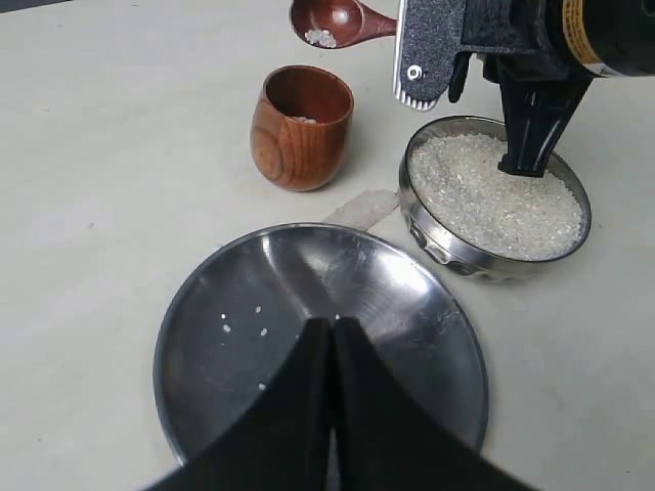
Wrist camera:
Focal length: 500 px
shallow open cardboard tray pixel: not in this picture
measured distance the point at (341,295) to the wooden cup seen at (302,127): 11.7cm
